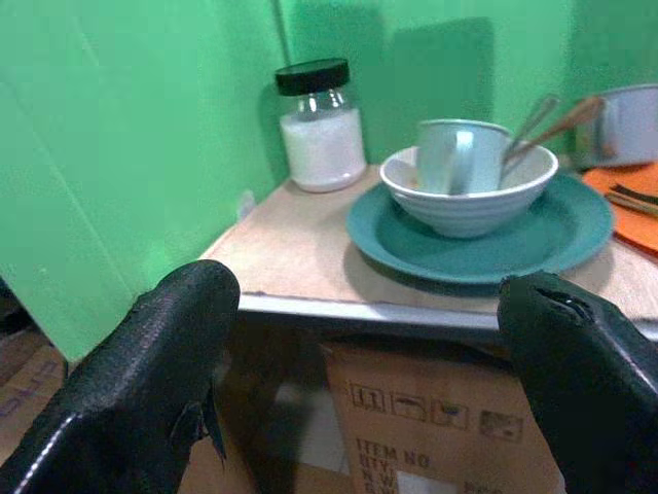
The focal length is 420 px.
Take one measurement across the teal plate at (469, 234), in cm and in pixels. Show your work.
Physical size ≈ 20.1 cm
Endpoints: (353, 242), (612, 226)
Size in pixels = √((612 − 353)² + (242 − 226)²) = 259 px
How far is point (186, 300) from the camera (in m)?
0.08
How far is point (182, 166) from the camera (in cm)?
41.4
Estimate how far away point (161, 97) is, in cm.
38.8
